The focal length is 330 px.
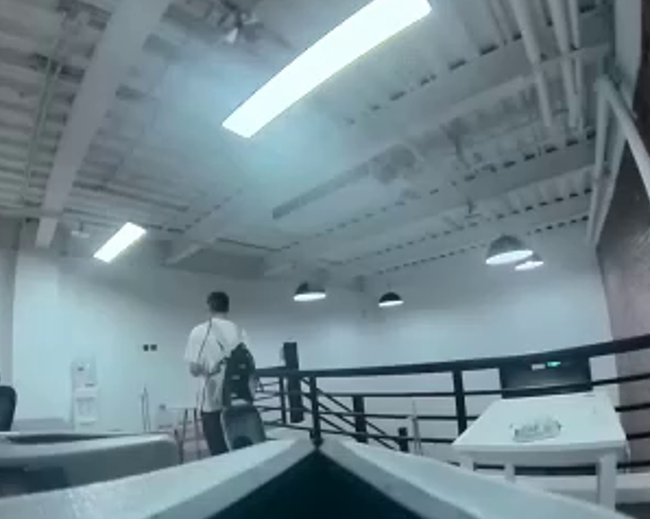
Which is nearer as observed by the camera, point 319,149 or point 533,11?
point 533,11

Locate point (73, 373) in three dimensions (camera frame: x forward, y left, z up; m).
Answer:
(3.462, 3.235, -1.441)

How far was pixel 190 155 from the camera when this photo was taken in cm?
292.8

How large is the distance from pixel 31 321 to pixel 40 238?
1.04 meters

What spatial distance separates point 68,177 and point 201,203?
1.71 m

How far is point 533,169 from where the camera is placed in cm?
345.0

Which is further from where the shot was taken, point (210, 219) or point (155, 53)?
point (210, 219)

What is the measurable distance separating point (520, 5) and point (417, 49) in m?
0.86

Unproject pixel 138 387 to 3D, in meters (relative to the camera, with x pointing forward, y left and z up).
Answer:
(4.097, 2.645, -1.792)

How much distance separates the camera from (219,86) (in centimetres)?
217.2

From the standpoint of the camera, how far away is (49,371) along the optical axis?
3.25 m

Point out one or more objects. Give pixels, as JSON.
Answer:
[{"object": "white table", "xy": [590, 430]}]

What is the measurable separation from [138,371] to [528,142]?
5731 mm

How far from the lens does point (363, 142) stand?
263.9cm

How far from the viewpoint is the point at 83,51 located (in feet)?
5.19

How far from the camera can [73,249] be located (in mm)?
3799

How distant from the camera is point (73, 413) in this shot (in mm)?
3332

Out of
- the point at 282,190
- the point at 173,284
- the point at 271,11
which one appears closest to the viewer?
the point at 271,11
